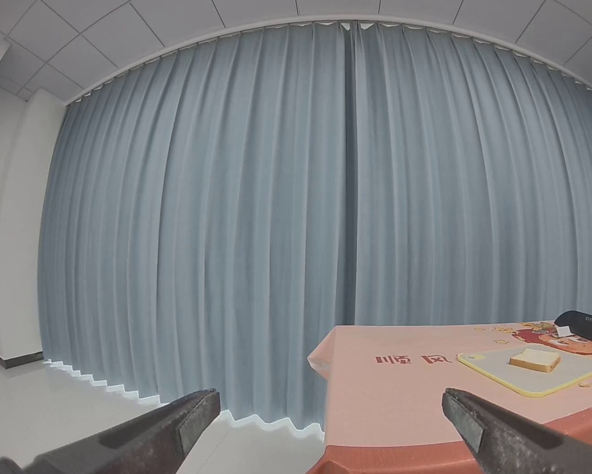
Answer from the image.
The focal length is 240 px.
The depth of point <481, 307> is 1.02 m.
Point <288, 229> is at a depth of 1.30 m.
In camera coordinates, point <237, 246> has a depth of 1.33 m.
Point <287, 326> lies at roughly 1.21 m from the camera.
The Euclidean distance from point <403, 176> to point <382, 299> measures 0.69 m.
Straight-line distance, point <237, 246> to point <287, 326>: 0.52 m.
